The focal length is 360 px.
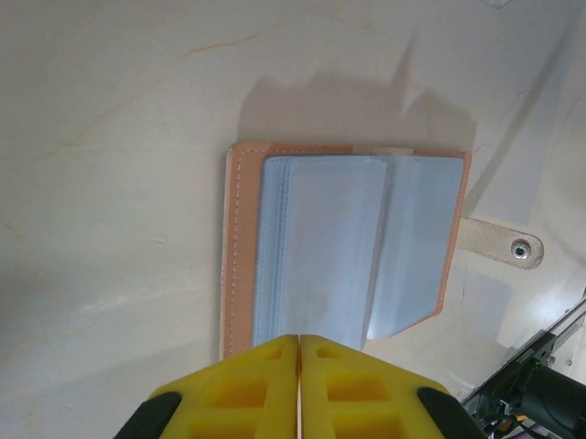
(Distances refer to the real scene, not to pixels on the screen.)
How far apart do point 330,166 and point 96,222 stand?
0.265ft

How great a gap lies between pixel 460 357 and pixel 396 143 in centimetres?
21.4

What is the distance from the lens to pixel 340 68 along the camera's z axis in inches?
5.47

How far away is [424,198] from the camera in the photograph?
0.599ft

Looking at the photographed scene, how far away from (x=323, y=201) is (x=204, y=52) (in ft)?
0.216

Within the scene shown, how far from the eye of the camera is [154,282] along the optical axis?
114 millimetres

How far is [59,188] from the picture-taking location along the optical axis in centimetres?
9.2

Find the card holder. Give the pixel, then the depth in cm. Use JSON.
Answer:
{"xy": [338, 247], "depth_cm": 15.0}

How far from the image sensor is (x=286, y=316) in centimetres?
14.1

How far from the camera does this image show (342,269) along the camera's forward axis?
156 millimetres

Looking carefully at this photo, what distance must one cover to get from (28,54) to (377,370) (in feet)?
0.337

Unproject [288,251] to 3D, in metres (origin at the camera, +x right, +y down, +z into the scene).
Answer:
(-0.002, 0.012, 0.134)

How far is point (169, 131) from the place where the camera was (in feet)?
0.345

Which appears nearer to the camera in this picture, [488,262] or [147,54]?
[147,54]

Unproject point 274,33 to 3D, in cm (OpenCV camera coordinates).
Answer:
(-0.6, -6.1, 11.8)

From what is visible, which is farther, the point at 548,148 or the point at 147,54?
the point at 548,148

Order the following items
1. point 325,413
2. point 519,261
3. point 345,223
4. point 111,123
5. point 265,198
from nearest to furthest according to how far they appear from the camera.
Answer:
1. point 325,413
2. point 111,123
3. point 265,198
4. point 345,223
5. point 519,261

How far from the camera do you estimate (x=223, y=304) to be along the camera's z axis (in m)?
0.129
